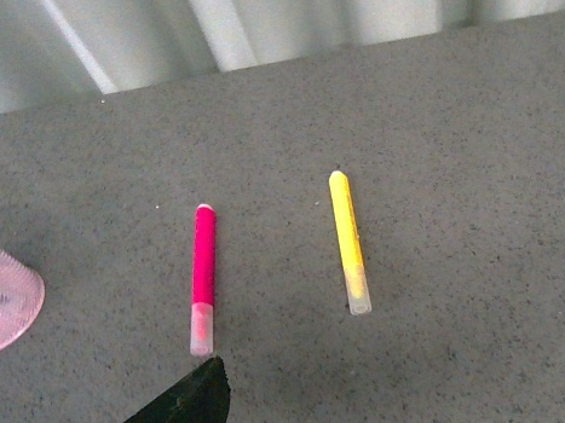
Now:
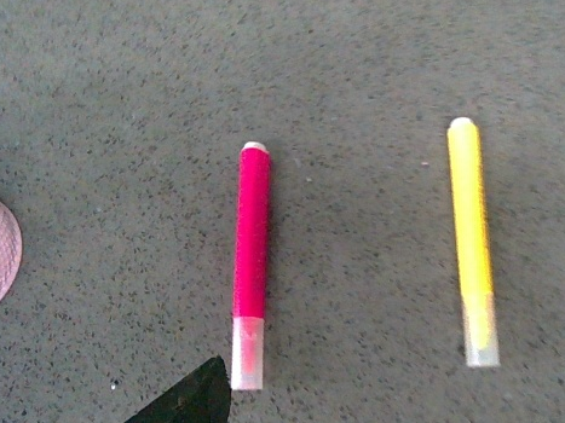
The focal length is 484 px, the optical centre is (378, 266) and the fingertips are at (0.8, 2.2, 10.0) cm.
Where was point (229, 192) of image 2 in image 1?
[189, 238]
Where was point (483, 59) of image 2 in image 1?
[350, 141]
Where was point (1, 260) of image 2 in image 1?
[30, 301]
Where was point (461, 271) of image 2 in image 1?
[342, 256]
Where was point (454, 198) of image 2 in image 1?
[335, 217]
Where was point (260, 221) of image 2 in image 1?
[210, 250]
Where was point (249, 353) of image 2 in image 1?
[202, 327]
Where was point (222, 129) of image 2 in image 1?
[183, 204]
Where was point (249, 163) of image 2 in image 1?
[201, 215]
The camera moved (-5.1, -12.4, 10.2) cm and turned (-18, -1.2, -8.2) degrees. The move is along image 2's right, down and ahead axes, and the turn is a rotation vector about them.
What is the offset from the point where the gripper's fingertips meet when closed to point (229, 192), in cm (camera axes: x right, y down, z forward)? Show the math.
In image 1: (189, 238)
Lens distortion: small
With the camera's turn undone = (189, 238) rotated by (18, 1.2, 8.2) degrees = (204, 50)
Parallax in y = 50 − 192 = -142 px
Pixels from centre = 50 − 266 = -216 px
Depth = (focal length × move down − pixels from centre × move ahead) / parallax = (484 × (-12.4) − (-216) × 10.2) / (-142) = (-6001.6 − (-2203.2)) / (-142) = -3798.4 / (-142) = 26.7 cm
Right of the camera = (x − centre x) × depth / focal length = (229 − 378) × 26.7 / 484 = -8.2 cm
Down from the camera = (y − centre y) × depth / focal length = (192 − 266) × 26.7 / 484 = -4.1 cm
From the fingertips = (right, down, depth) − fingertips = (-8.2, -4.1, 26.7) − (0.8, 2.2, 10.0) = (-9.0, -6.3, 16.7) cm
Would closing now pinch that exact spot? no
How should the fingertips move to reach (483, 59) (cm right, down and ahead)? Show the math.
In image 1: (350, 141)
Lens distortion: small
With the camera's turn undone = (350, 141) rotated by (18, 1.2, 8.2) degrees = (390, -44)
Parallax in y = -44 − 59 = -103 px
Pixels from centre = -44 − 266 = -310 px
Depth = (focal length × move down − pixels from centre × move ahead) / parallax = (484 × (-12.4) − (-310) × 10.2) / (-103) = (-6001.6 − (-3162)) / (-103) = -2839.6 / (-103) = 27.6 cm
Right of the camera = (x − centre x) × depth / focal length = (483 − 378) × 27.6 / 484 = 6.0 cm
Down from the camera = (y − centre y) × depth / focal length = (59 − 266) × 27.6 / 484 = -11.8 cm
From the fingertips = (right, down, depth) − fingertips = (6.0, -11.8, 27.6) − (0.8, 2.2, 10.0) = (5.2, -14.0, 17.6) cm
Would closing now pinch that exact spot? no
